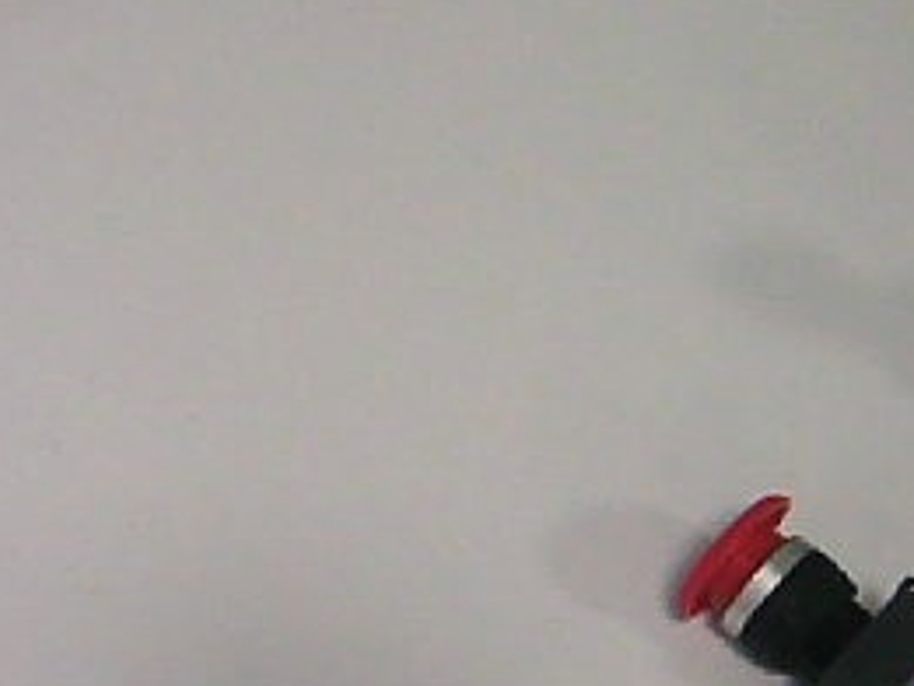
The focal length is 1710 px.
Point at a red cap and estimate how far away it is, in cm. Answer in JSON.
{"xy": [737, 554], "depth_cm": 39.3}
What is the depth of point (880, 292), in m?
0.494
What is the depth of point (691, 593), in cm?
39.9
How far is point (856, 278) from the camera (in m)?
0.497
